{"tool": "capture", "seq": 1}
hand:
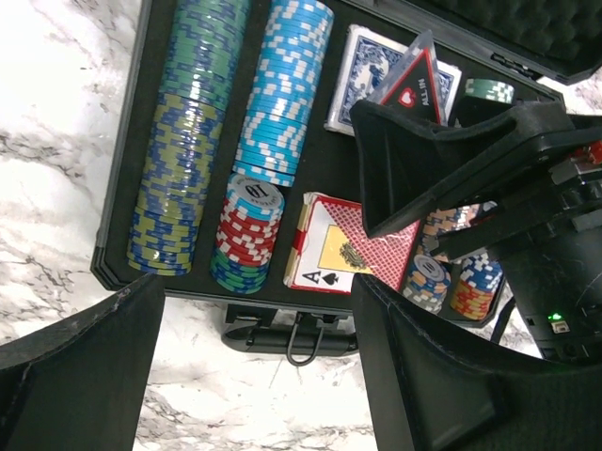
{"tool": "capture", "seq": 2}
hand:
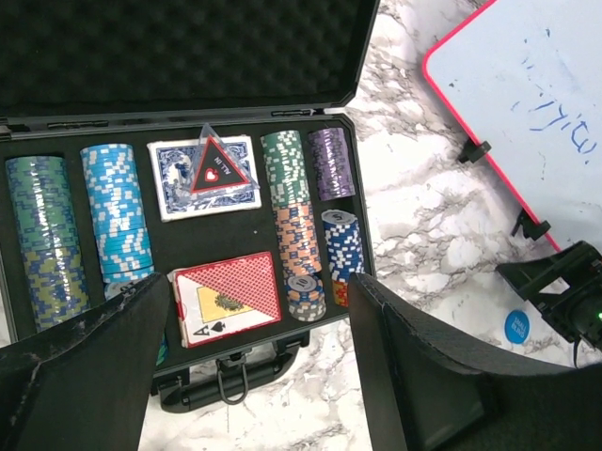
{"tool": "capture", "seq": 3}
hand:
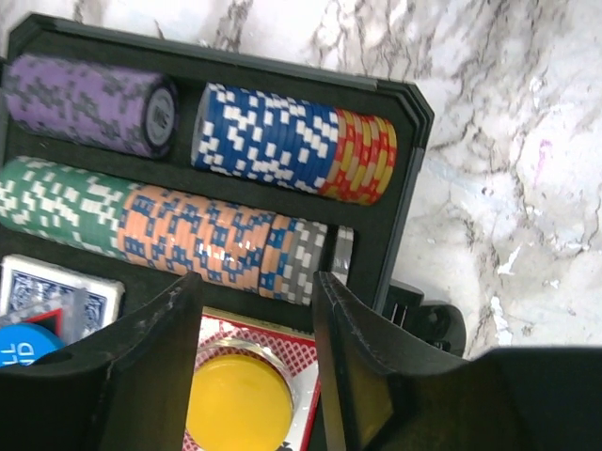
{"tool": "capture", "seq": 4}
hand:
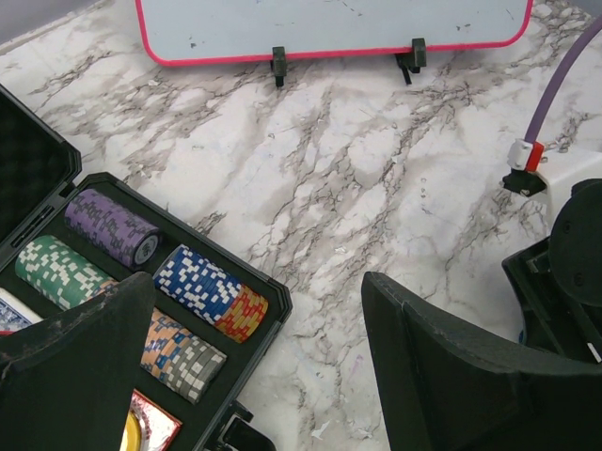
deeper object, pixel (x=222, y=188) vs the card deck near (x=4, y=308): pixel (x=222, y=188)
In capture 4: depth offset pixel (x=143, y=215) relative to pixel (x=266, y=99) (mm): -126
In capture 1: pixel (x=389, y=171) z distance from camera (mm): 211
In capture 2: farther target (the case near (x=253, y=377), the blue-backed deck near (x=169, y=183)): case
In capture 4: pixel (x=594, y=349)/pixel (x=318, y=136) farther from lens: pixel (x=318, y=136)
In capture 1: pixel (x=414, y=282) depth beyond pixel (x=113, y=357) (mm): 224
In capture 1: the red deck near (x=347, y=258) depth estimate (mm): 287
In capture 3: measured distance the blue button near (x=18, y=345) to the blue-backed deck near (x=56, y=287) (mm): 32
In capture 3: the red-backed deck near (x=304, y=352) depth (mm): 188
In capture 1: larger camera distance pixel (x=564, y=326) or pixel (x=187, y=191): pixel (x=187, y=191)
